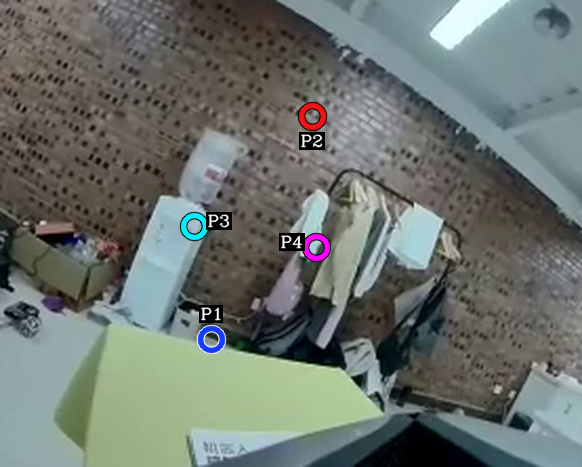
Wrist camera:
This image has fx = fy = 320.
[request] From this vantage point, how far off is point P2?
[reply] 7.8 feet
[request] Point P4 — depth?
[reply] 6.3 feet
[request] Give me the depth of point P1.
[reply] 7.8 feet
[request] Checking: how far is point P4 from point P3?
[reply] 2.5 feet
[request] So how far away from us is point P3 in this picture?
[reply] 6.8 feet
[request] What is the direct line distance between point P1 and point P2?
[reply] 5.9 feet
